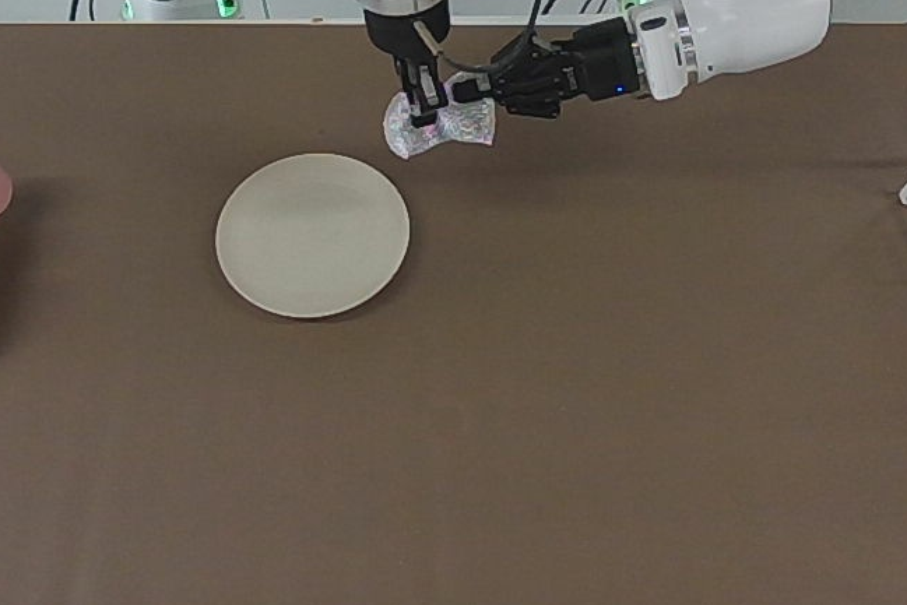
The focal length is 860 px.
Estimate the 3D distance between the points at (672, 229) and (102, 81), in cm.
78.1
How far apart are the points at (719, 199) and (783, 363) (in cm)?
22.3
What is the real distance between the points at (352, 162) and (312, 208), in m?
0.079
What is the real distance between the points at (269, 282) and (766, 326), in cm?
56.9
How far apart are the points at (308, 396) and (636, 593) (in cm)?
37.9
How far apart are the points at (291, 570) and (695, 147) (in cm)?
70.4
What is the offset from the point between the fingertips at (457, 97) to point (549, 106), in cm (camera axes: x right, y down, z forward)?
9.5, 0.8, 1.5
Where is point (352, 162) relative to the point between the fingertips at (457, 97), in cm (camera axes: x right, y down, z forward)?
-12.5, 6.0, 21.2
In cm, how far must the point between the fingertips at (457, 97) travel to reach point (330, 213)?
26.5
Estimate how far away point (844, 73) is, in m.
1.206
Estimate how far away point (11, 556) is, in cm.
81.9
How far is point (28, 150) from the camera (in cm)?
110.2
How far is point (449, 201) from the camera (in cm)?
107.0
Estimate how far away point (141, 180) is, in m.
1.076
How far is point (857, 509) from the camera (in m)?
0.856
